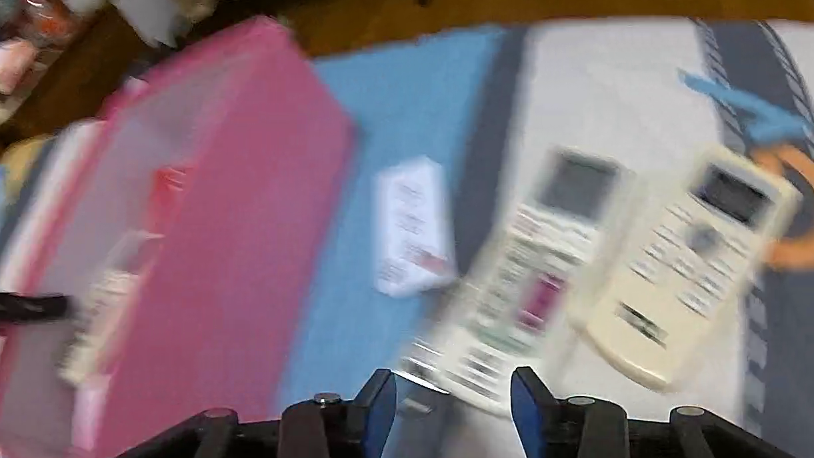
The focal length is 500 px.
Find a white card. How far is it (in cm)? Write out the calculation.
Position in the image: (412, 224)
Opposite edges: (372, 230), (450, 222)
Size in the image = √((450 - 372)² + (230 - 222)²) = 78 px
True size ≈ 4.6 cm
Distance from the camera = focal length × true size / size in the image = 500 × 4.6 / 78 = 29.5 cm
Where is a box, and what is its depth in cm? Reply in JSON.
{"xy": [205, 241], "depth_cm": 21.0}
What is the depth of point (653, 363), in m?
0.19
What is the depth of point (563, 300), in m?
0.21
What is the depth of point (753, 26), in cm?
28.2
